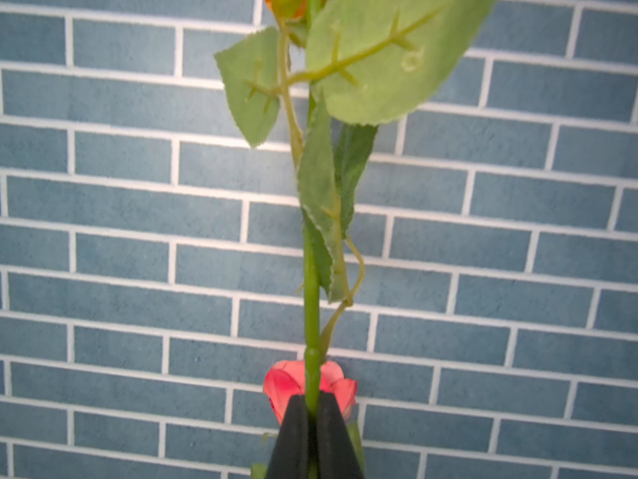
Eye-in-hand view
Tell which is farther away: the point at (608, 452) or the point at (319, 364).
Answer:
The point at (608, 452).
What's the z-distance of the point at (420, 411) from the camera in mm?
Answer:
Around 259 mm.
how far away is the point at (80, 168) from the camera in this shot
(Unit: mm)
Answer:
Around 235 mm.
